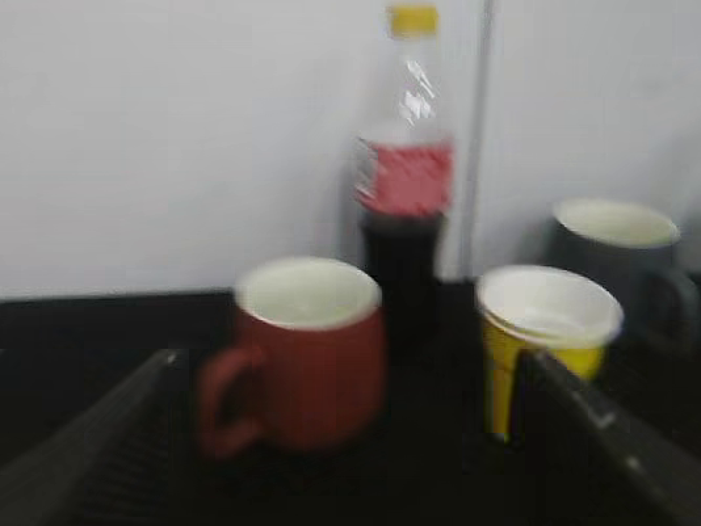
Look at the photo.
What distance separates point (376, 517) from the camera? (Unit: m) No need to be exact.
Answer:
From the viewpoint of this photo, point (376, 517) is 0.33m away.
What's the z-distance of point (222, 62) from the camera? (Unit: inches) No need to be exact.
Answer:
The z-distance from the camera to point (222, 62) is 19in.
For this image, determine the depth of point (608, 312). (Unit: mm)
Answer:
The estimated depth of point (608, 312) from the camera is 354mm.
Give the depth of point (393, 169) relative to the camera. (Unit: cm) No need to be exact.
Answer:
Point (393, 169) sits 41cm from the camera.
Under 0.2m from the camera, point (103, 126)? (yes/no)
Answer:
no
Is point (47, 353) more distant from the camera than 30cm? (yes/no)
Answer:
yes
